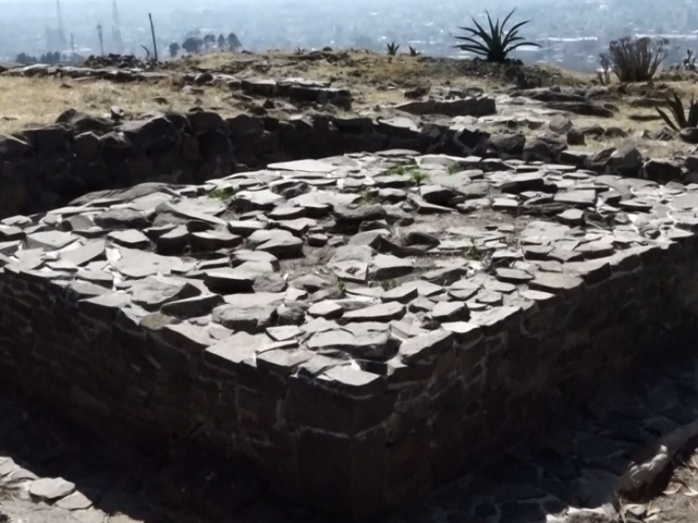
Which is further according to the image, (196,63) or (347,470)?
(196,63)

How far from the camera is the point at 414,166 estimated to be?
6.16m

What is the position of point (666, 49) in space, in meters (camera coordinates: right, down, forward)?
(4.93, -3.31, 14.12)

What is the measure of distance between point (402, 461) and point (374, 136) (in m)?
4.91

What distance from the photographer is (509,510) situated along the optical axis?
355cm

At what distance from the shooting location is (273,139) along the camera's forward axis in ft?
26.0

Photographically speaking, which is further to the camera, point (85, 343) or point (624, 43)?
point (624, 43)

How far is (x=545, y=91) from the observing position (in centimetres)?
962

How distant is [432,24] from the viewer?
6291 centimetres

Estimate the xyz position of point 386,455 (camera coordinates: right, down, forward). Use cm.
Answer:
(13, 70, 329)

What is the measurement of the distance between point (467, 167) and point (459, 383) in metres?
2.86

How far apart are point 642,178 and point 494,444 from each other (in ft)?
11.2

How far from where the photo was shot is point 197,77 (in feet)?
31.7

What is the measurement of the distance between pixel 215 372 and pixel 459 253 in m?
1.55

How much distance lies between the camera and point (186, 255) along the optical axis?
461cm

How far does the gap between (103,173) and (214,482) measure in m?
4.15

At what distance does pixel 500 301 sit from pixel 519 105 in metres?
5.48

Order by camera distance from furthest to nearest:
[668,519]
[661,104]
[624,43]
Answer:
[624,43]
[661,104]
[668,519]

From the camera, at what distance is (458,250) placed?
456 centimetres

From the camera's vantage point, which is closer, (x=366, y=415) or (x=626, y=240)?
(x=366, y=415)

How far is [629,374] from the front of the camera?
467 cm

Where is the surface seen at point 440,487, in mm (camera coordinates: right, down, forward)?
(363, 901, 3609)

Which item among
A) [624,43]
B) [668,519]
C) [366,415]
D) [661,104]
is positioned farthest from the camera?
[624,43]
